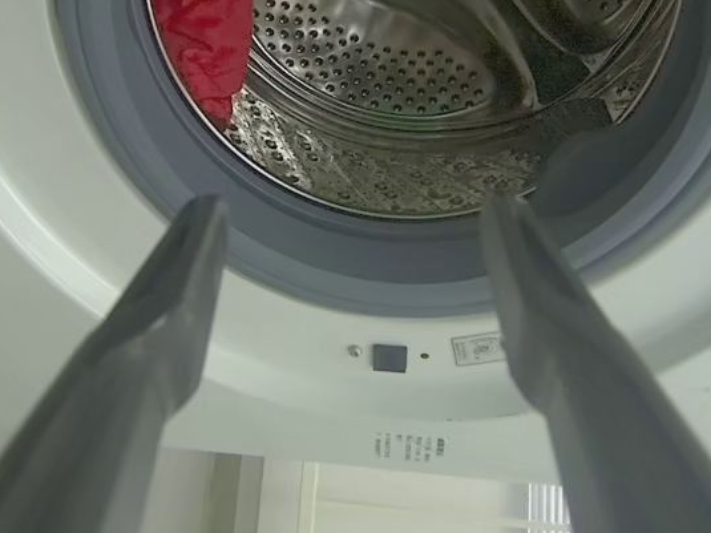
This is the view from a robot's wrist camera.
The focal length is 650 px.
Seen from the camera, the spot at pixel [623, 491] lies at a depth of 0.07 m.
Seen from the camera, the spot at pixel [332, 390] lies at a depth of 0.46 m.
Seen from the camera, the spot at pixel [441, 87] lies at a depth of 0.73 m.
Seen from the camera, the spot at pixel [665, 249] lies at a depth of 0.36 m.
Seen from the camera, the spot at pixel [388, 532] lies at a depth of 2.25 m.
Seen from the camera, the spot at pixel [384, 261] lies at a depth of 0.42 m.
